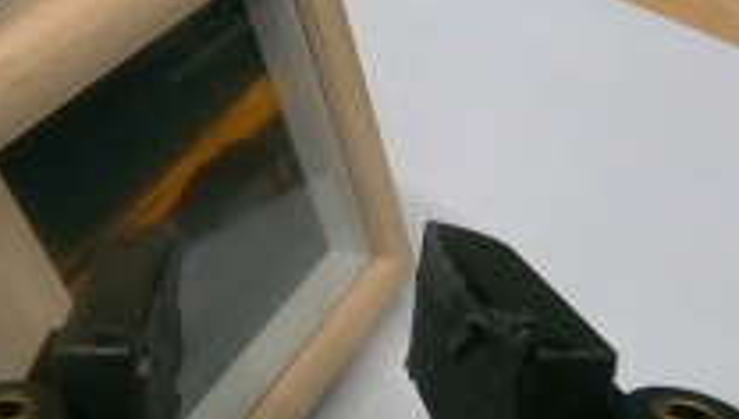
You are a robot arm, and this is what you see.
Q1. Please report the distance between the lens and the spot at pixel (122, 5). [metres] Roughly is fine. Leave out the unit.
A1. 0.14

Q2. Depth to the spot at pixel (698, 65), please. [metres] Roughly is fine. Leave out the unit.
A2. 0.35

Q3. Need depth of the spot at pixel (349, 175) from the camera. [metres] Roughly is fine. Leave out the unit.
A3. 0.22

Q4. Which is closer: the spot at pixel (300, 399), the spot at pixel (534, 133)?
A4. spot at pixel (300, 399)

